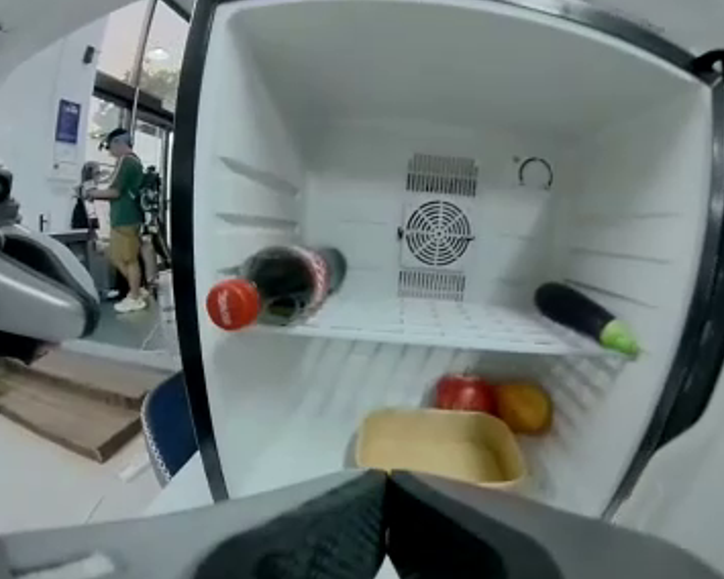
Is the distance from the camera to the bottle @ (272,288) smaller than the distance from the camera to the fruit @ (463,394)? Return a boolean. true
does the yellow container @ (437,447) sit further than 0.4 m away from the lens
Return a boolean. false
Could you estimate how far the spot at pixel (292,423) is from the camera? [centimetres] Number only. 39.7
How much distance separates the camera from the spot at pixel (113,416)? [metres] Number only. 1.607
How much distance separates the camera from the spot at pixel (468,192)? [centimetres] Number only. 37.6
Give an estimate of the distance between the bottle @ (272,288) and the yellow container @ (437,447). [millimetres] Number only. 270
